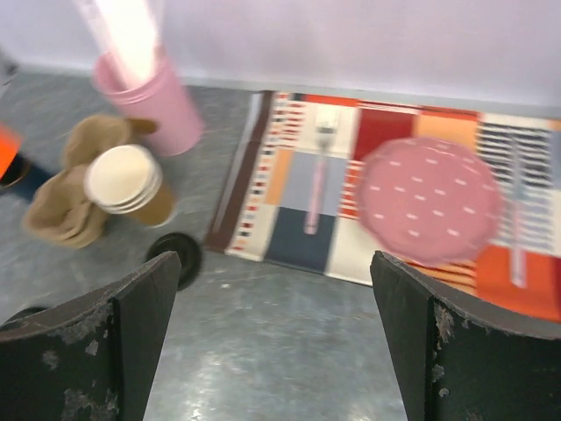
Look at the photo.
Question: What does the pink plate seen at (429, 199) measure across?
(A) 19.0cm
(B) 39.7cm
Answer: (A)

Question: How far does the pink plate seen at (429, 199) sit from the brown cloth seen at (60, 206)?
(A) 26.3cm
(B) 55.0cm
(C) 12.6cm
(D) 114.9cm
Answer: (B)

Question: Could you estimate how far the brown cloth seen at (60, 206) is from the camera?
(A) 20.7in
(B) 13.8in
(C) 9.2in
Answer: (A)

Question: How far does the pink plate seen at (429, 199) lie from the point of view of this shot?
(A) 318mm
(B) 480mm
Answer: (B)

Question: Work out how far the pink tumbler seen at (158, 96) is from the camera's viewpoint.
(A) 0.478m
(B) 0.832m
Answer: (A)

